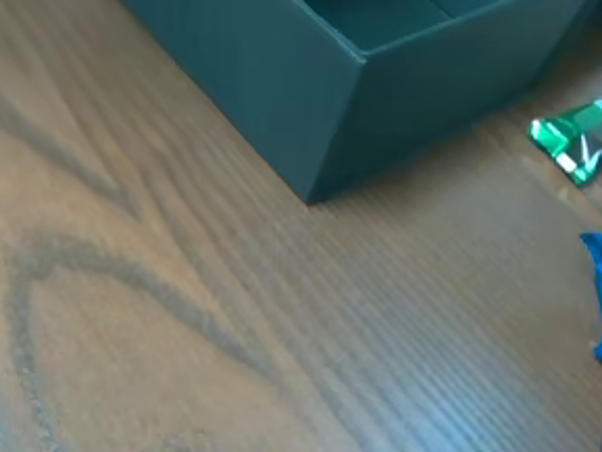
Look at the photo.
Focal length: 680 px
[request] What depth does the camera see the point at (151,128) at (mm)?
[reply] 292 mm
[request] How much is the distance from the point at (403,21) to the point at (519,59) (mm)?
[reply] 84 mm
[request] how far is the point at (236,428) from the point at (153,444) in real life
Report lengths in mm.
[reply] 27 mm
